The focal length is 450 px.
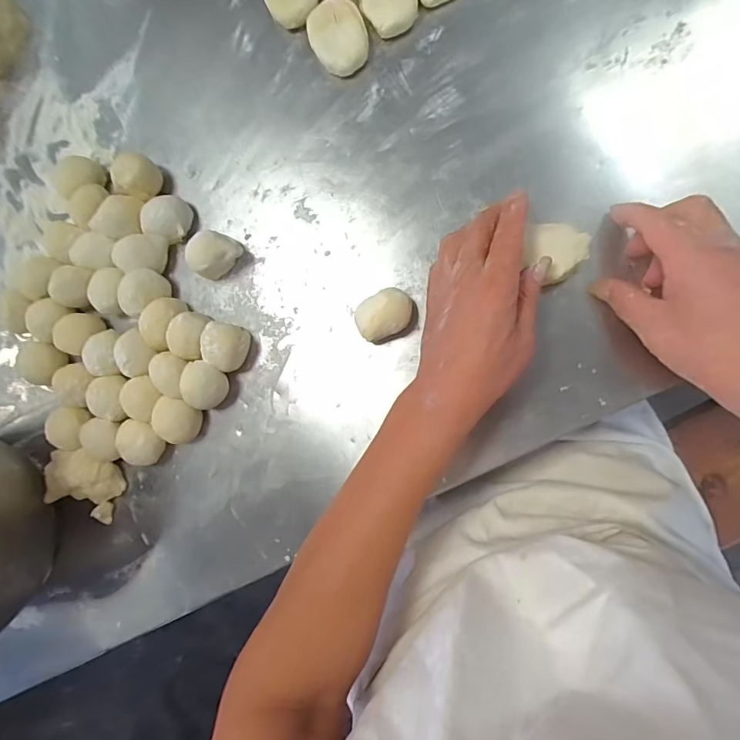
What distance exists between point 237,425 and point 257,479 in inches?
2.10

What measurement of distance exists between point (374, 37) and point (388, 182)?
0.123 m

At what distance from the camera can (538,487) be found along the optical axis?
389 mm

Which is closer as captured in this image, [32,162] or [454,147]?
[454,147]

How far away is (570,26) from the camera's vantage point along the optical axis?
35.7 cm

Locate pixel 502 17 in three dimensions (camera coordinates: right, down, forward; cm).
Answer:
(10.8, -28.8, 36.5)

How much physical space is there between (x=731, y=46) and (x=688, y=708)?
1.409ft

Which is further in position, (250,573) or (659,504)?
(250,573)

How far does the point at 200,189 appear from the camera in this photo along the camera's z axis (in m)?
0.415

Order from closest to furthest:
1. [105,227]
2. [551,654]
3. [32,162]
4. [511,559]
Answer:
[551,654] < [511,559] < [105,227] < [32,162]

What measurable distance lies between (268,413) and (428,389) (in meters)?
0.170

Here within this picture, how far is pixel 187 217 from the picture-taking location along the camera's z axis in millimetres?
407

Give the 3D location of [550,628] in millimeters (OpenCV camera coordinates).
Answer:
(106, 152, 262)

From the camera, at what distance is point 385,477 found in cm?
30.9

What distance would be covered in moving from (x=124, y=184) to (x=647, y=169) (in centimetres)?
43.5

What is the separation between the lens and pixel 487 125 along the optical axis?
36.9 cm

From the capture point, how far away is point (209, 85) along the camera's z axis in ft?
1.342

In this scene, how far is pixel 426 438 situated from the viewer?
0.301 metres

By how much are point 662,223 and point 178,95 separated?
0.419 m

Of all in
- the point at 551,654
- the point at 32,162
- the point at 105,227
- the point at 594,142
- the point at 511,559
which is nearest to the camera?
the point at 551,654

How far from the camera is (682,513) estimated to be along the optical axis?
386 millimetres

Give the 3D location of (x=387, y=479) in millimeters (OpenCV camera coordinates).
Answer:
(12, 75, 307)

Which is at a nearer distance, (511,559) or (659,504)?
(511,559)
